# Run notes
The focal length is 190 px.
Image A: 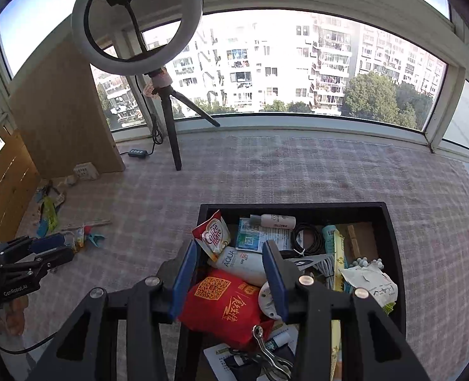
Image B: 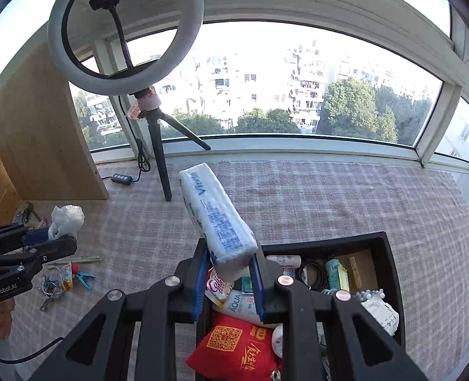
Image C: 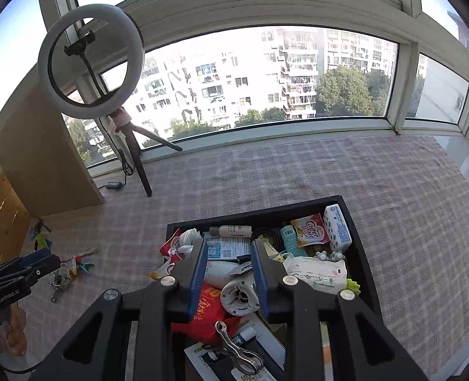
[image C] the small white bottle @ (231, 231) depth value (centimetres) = 32
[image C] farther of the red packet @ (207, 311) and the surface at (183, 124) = surface at (183, 124)
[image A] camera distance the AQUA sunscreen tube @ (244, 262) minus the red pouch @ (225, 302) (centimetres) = 6
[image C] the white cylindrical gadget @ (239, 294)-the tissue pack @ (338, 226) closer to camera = white cylindrical gadget
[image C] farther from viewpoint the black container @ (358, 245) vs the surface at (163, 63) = surface at (163, 63)
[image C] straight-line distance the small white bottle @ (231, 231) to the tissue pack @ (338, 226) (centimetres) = 18
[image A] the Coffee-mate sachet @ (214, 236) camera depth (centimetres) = 28
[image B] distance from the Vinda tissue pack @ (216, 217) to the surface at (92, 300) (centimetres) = 35
